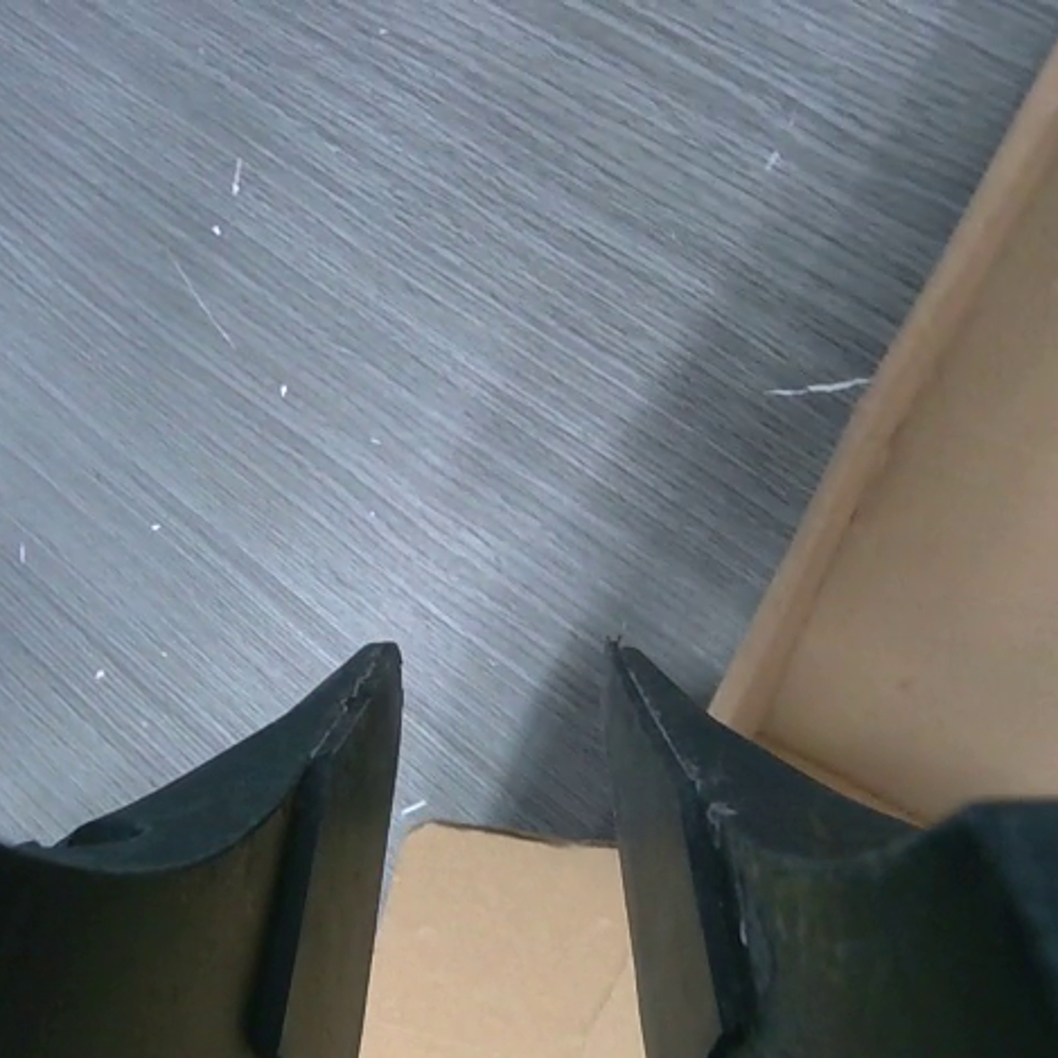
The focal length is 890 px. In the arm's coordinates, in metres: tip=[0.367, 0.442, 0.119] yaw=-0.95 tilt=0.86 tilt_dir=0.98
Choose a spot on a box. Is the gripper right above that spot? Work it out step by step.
Box: pixel (998, 614)
Going straight down, the gripper lands at: (639, 586)
Offset right in the picture ≈ 0.088 m
Offset up in the picture ≈ -0.003 m
Picture right, in the arm's axes = (cos(yaw), sin(yaw)) = (cos(-0.95), sin(-0.95)) = (0.582, -0.813)
Picture up, in the arm's axes = (-sin(yaw), cos(yaw)) = (0.813, 0.582)
Move = offset right × picture right + offset up × picture up = 0.088 × (0.582, -0.813) + (-0.003) × (0.813, 0.582) = (0.049, -0.073) m
Target = tip + move = (0.367, 0.442) + (0.049, -0.073) = (0.416, 0.369) m
Length of the move = √(0.049² + (-0.073)²) = 0.088 m
Lined up (within 0.02 m)? 0.088 ≥ 0.02, so no
